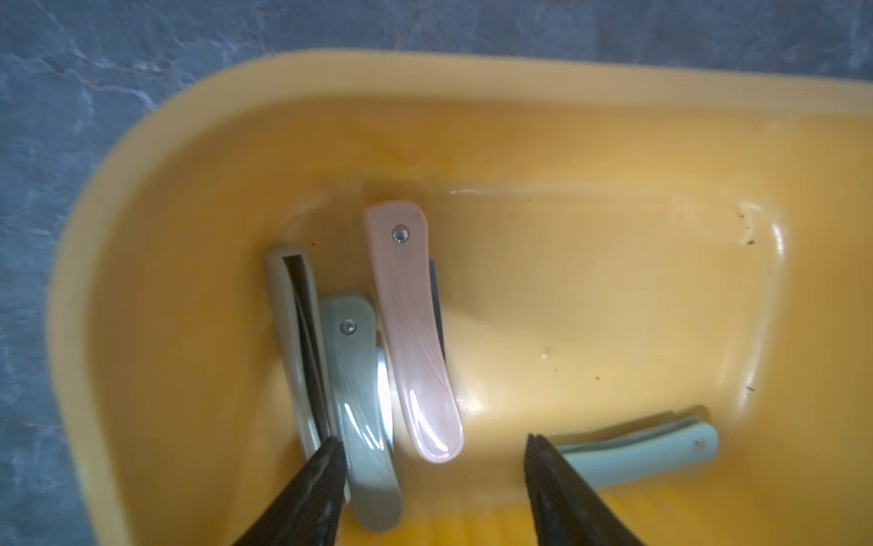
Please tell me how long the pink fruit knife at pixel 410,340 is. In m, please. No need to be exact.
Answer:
0.10 meters
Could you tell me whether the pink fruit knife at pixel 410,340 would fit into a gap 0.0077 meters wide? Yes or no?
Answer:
No
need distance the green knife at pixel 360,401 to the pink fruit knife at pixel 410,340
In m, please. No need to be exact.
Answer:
0.03 meters
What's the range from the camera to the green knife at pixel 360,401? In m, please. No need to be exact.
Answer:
0.12 meters
